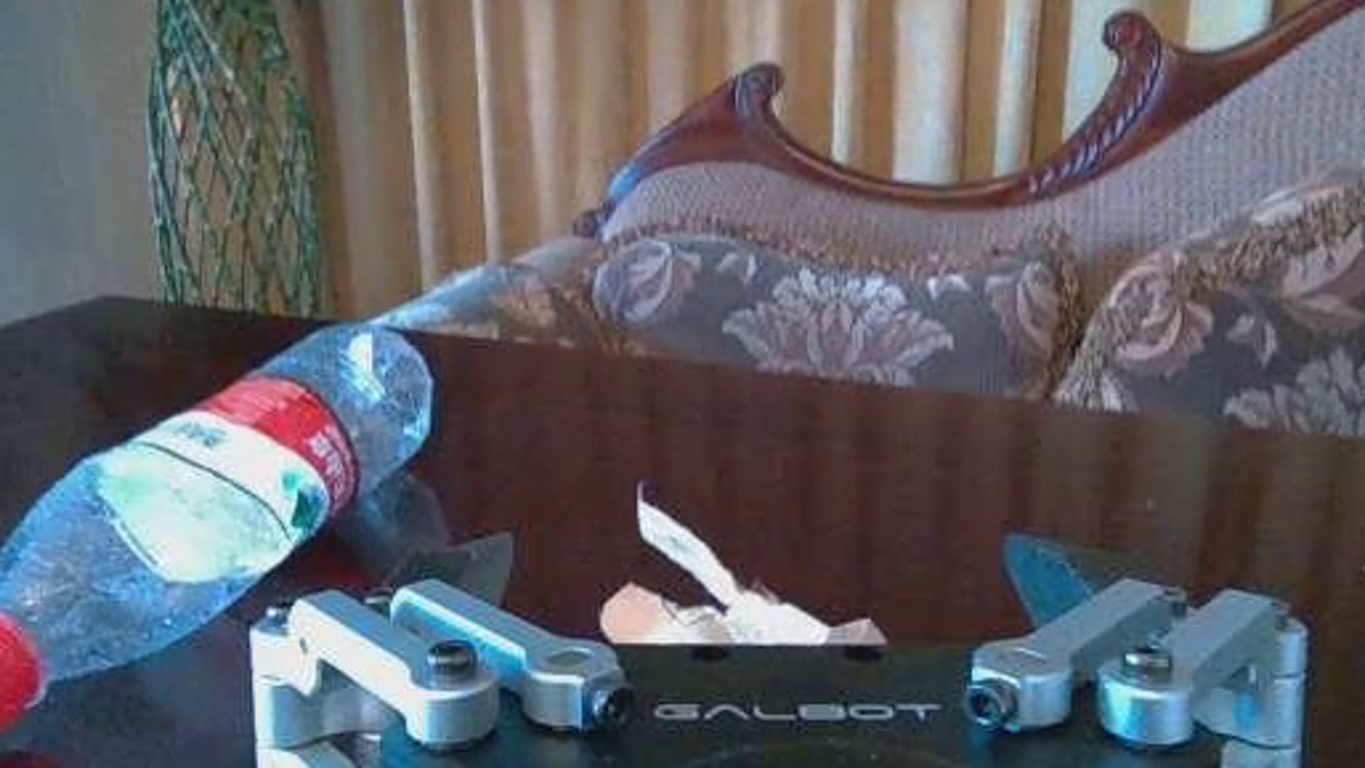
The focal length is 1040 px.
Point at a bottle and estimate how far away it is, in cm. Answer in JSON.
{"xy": [152, 535], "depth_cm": 30.4}
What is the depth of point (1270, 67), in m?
1.44
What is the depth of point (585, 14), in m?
2.34
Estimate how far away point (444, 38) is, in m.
2.47
